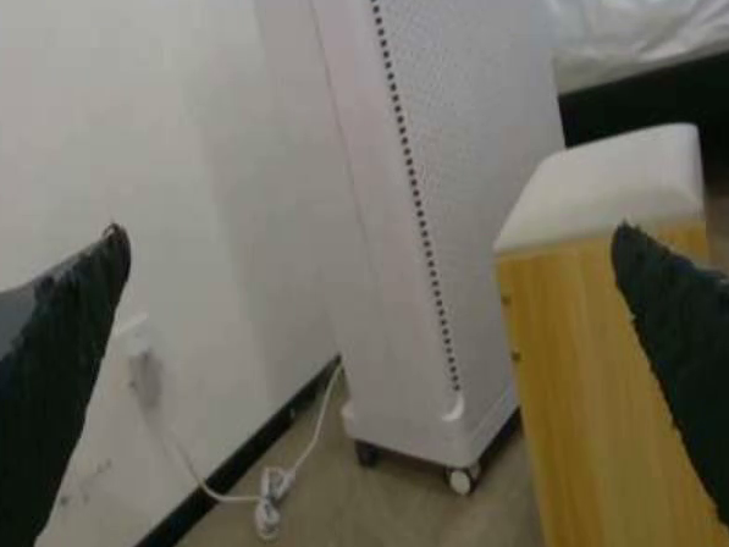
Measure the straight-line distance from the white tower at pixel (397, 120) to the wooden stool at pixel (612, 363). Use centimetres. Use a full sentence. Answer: The direct distance between the white tower at pixel (397, 120) and the wooden stool at pixel (612, 363) works out to 42.8 cm.
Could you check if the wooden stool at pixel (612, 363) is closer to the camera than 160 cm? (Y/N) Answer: Y.
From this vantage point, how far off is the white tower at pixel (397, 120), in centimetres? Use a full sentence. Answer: The white tower at pixel (397, 120) appears at a camera distance of 96.6 cm.
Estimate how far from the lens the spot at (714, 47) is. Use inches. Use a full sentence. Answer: The range from the camera to the spot at (714, 47) is 69.4 in.
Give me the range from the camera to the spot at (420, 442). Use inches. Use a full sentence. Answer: Measured from the camera, the spot at (420, 442) is 45.7 in away.
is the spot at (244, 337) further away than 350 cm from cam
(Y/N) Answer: N.
